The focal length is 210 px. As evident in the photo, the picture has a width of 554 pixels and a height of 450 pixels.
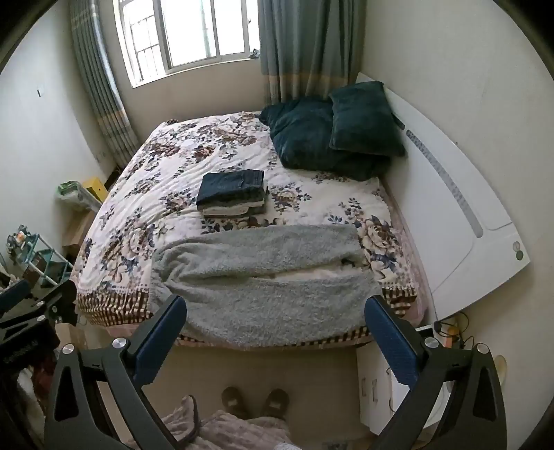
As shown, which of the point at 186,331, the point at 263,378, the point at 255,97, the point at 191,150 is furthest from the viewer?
the point at 255,97

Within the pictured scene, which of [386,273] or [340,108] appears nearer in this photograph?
[386,273]

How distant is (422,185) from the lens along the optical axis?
805 millimetres

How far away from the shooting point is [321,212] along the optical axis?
0.958m

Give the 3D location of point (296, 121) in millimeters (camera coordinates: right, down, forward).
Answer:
(125, -658, 1108)

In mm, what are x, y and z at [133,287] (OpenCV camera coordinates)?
(-580, 213, 728)

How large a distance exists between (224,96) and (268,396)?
233.4 centimetres

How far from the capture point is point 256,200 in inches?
36.16

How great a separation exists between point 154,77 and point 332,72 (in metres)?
1.801

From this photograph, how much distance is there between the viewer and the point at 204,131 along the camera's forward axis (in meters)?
1.456

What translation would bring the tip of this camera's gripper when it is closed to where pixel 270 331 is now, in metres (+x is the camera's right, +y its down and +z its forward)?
(-0.016, 0.274, 0.518)

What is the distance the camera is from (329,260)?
0.783 meters

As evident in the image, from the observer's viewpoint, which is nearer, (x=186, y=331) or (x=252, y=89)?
(x=186, y=331)

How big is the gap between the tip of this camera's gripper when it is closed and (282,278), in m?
0.642

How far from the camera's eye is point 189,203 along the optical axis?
1001 millimetres

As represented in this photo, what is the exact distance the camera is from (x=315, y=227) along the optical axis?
2.909ft

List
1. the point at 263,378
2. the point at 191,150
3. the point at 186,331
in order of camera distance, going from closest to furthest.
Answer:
the point at 186,331, the point at 263,378, the point at 191,150

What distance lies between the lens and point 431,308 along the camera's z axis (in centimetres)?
68.4

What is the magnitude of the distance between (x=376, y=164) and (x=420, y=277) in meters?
0.642

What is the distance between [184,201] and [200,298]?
0.535 metres

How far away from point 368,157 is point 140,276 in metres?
1.254

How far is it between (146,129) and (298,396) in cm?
275.8

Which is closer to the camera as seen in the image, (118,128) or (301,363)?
(301,363)

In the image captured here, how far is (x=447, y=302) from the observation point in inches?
23.57

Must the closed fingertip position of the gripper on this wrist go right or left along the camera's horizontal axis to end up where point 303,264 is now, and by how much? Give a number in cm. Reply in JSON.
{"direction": "right", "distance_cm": 10.2}

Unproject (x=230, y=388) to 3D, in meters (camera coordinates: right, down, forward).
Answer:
(-0.225, 0.782, 0.877)

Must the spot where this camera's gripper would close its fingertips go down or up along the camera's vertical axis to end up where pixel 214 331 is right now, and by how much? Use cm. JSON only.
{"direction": "down", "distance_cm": 27.5}
